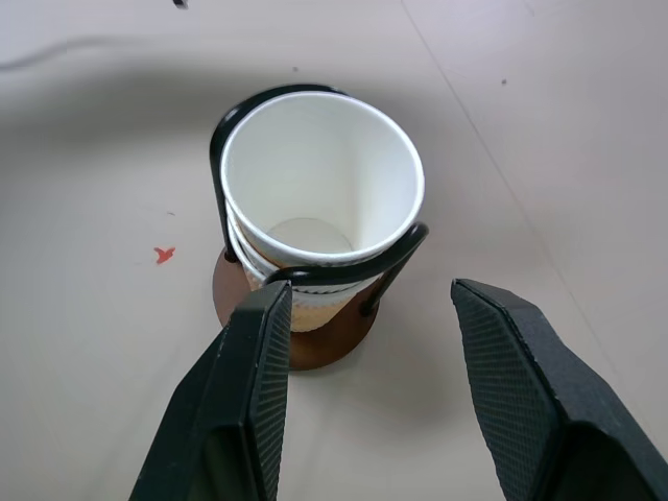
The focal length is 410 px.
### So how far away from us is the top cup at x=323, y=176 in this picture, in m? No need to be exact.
0.21 m

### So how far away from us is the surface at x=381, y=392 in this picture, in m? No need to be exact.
0.24 m

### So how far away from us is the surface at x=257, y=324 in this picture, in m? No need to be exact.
0.08 m

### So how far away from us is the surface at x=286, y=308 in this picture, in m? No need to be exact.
0.09 m

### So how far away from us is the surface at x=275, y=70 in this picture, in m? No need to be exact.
0.33 m

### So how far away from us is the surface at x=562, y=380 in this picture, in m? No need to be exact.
0.06 m

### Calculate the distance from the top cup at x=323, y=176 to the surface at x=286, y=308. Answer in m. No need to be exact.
0.13 m

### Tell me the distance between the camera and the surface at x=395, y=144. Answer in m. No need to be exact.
0.17 m

